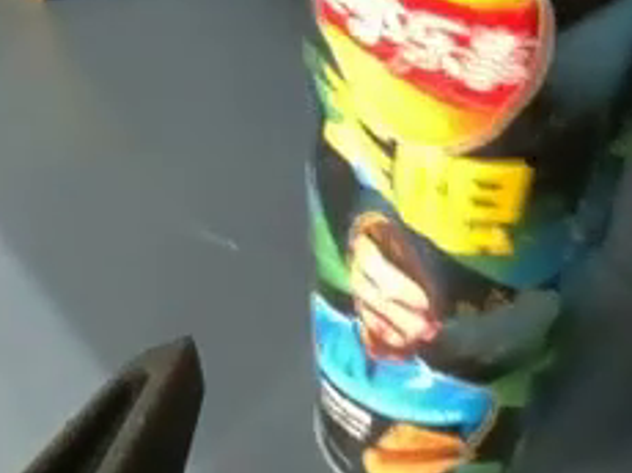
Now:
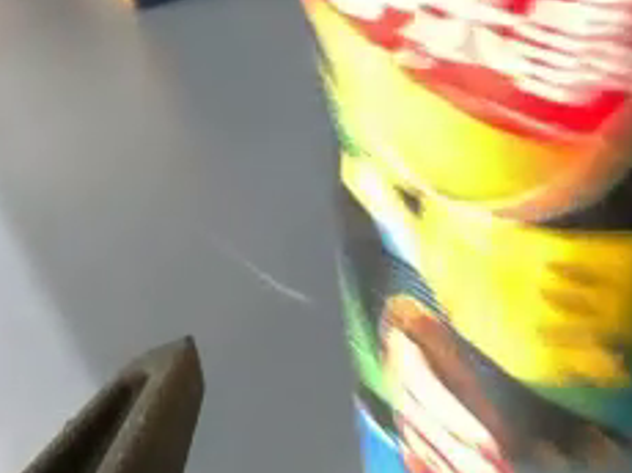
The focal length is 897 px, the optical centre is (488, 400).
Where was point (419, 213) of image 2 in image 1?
[392, 154]
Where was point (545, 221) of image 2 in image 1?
[469, 154]
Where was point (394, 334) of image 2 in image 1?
[359, 238]
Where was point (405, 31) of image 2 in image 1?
[394, 51]
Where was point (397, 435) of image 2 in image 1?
[353, 314]
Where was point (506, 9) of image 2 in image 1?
[454, 41]
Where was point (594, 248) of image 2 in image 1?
[498, 168]
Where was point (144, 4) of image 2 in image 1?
out of view
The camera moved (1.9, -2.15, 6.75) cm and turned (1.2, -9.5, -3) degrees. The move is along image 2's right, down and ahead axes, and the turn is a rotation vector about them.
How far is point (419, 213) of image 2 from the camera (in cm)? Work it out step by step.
Match in image 1: (392, 154)
Lens distortion: small
Corrected for the turn = (392, 154) rotated by (-1.2, 9.5, 3) degrees = (554, 174)
Parallax in x = 554 - 419 = 135 px
Pixels from centre = 554 - 488 = 66 px
Depth = (focal length · move right - pixels from centre · move ahead) / parallax = (897 · 1.9 - 66 · 6.75) / 135 = (1704.3 - 445.5) / 135 = 1258.8 / 135 = 9.3 cm
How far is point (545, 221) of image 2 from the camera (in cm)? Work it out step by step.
Match in image 1: (469, 154)
Lens distortion: small
Corrected for the turn = (469, 154) rotated by (-1.2, 9.5, 3) degrees = (631, 175)
Parallax in x = 631 - 545 = 86 px
Pixels from centre = 631 - 488 = 143 px
Depth = (focal length · move right - pixels from centre · move ahead) / parallax = (897 · 1.9 - 143 · 6.75) / 86 = (1704.3 - 965.25) / 86 = 739.05 / 86 = 8.6 cm
